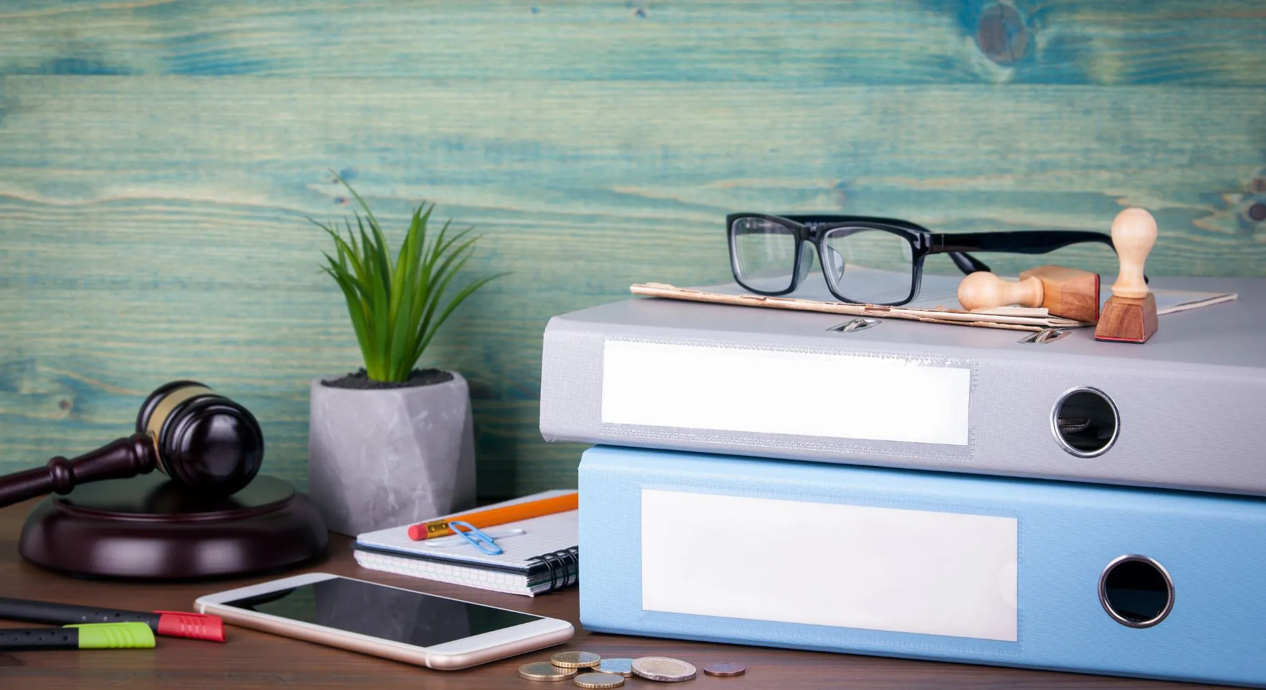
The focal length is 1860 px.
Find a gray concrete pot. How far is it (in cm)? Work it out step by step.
Position in the image: (390, 453)
Endpoints: (307, 470), (473, 438)
Size in pixels = √((473 − 307)² + (470 − 438)²) = 169 px
Real size ≈ 8.1 cm
Depth = focal length × real size / size in pixels = 1860 × 8.1 / 169 = 89.1 cm
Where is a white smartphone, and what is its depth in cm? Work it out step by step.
Position in the image: (385, 621)
Endpoints: (199, 599), (571, 637)
Size in pixels = √((571 − 199)² + (637 − 599)²) = 374 px
Real size ≈ 14.6 cm
Depth = focal length × real size / size in pixels = 1860 × 14.6 / 374 = 72.6 cm
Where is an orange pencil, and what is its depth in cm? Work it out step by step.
Position in the image: (496, 515)
Endpoints: (409, 533), (578, 499)
Size in pixels = √((578 − 409)² + (533 − 499)²) = 172 px
Real size ≈ 8.0 cm
Depth = focal length × real size / size in pixels = 1860 × 8.0 / 172 = 86.5 cm
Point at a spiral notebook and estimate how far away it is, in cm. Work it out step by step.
Position in the image: (476, 568)
Endpoints: (357, 558), (577, 551)
Size in pixels = √((577 − 357)² + (558 − 551)²) = 220 px
Real size ≈ 9.5 cm
Depth = focal length × real size / size in pixels = 1860 × 9.5 / 220 = 80.3 cm
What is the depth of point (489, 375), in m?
1.002
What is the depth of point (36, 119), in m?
1.000
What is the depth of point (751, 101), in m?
0.972
